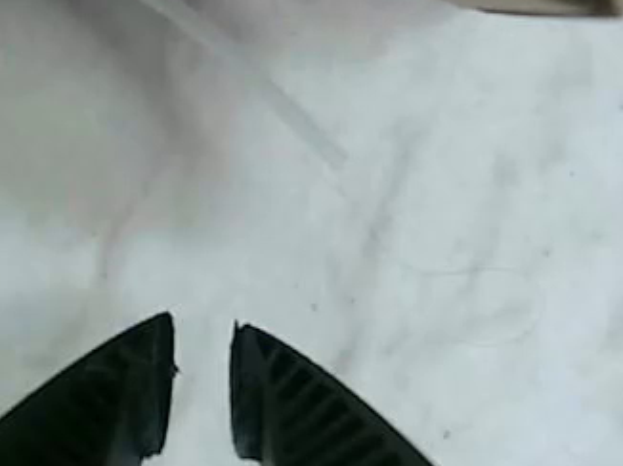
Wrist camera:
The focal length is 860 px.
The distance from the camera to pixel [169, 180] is 14.5 cm.
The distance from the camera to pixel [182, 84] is 14.1 cm.
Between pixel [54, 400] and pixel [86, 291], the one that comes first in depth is pixel [54, 400].
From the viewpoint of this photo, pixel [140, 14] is 13.9 cm away.
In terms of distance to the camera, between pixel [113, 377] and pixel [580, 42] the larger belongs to pixel [580, 42].
